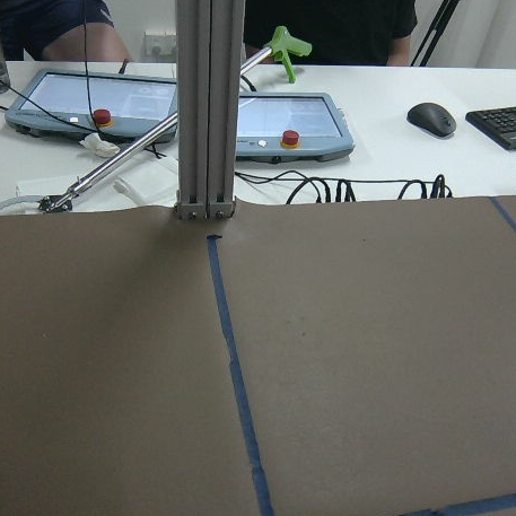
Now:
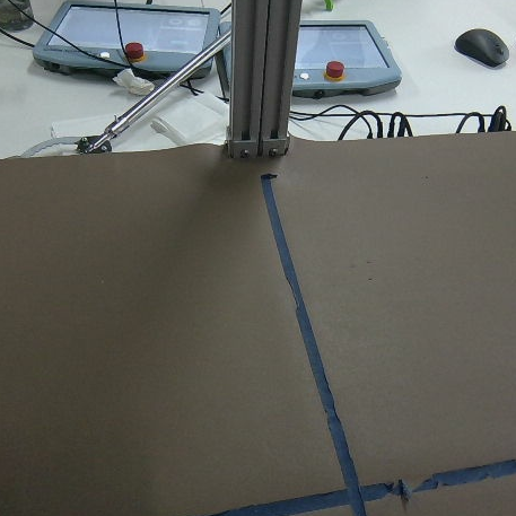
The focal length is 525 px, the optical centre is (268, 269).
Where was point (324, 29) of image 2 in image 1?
[285, 101]
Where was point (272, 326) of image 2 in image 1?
[206, 379]
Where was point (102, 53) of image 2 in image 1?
[71, 118]
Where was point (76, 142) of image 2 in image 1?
[38, 201]
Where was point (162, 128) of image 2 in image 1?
[123, 188]
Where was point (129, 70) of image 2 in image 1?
[95, 134]
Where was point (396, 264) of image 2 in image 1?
[330, 321]
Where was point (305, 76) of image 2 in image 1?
[262, 143]
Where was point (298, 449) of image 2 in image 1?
[220, 500]
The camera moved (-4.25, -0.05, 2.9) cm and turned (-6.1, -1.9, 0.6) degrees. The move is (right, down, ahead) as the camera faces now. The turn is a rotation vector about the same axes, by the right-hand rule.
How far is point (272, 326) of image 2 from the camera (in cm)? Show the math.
Same point in image 1: (206, 379)
Lens distortion: small
Without the rotation = (206, 379) rotated by (6.1, 1.9, -0.6) degrees = (225, 322)
Disparity in x = 225 − 272 = -47 px
Pixels from centre = 225 − 268 = -43 px
Depth = (focal length × move right − pixels from centre × move ahead) / disparity = (525 × (-4.25) − (-43) × 2.9) / (-47) = (-2231.25 − (-124.7)) / (-47) = -2106.55 / (-47) = 44.8 cm
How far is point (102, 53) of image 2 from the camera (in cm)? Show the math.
Same point in image 1: (71, 118)
Lens distortion: small
Without the rotation = (71, 118) rotated by (6.1, 1.9, -0.6) degrees = (82, 60)
Disparity in x = 82 − 102 = -20 px
Pixels from centre = 82 − 268 = -186 px
Depth = (focal length × move right − pixels from centre × move ahead) / disparity = (525 × (-4.25) − (-186) × 2.9) / (-20) = (-2231.25 − (-539.4)) / (-20) = -1691.85 / (-20) = 84.6 cm
